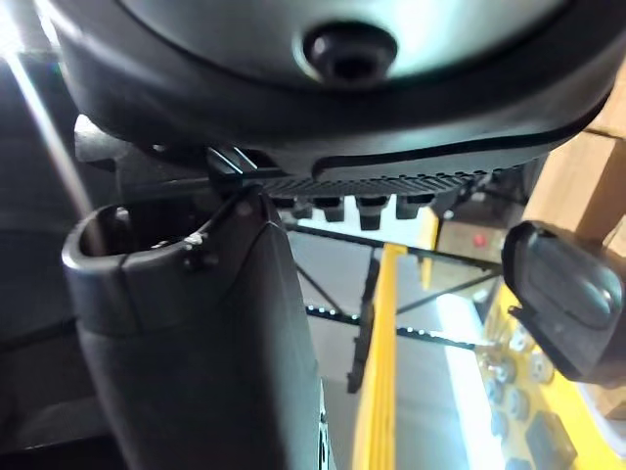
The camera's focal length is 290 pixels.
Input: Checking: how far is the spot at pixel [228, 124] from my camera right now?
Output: 2.1 in
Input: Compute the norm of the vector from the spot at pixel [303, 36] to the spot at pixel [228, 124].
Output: 0.8 in
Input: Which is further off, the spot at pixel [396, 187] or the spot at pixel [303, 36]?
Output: The spot at pixel [396, 187]
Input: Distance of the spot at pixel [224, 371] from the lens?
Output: 2.5 in
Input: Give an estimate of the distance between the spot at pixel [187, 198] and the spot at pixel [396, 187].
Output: 2.1 in
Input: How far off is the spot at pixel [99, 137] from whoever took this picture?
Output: 2.8 in
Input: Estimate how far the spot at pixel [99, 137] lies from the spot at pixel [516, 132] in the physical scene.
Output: 3.6 in
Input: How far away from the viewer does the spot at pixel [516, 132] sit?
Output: 2.2 in
